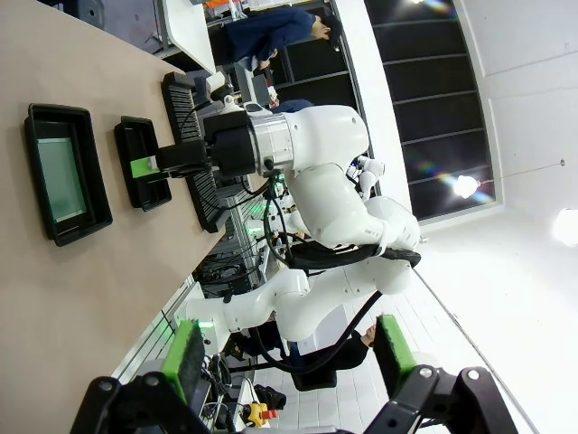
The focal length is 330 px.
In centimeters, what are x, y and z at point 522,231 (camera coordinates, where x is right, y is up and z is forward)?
(337.4, -13.4, 387.2)

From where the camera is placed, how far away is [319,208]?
1.533ft

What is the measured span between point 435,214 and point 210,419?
16.715 ft

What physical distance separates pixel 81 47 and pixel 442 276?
415.6 centimetres

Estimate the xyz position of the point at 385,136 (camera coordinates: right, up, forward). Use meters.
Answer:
(1.504, 1.323, 4.841)

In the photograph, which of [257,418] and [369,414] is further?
[369,414]

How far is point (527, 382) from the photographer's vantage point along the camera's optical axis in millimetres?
1906

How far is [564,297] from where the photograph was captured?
97.68 inches

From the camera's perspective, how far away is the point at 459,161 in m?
4.88

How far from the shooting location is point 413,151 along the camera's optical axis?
490.4cm

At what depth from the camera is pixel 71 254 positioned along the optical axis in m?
0.39

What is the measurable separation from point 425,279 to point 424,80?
3114mm

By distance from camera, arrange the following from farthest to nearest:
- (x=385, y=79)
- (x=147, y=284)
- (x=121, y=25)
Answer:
(x=385, y=79) → (x=121, y=25) → (x=147, y=284)

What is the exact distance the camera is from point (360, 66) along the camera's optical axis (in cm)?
458.9

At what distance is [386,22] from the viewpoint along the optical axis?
4392 millimetres

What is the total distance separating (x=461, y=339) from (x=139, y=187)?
315.1 centimetres

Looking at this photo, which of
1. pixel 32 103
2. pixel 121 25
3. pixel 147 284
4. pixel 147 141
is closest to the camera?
pixel 32 103

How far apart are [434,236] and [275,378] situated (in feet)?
10.55

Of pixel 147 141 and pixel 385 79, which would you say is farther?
pixel 385 79

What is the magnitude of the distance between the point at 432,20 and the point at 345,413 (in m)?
5.61

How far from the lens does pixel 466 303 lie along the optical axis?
10.329ft

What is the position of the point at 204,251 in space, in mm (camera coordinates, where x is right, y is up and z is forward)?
(-244, -87, 922)
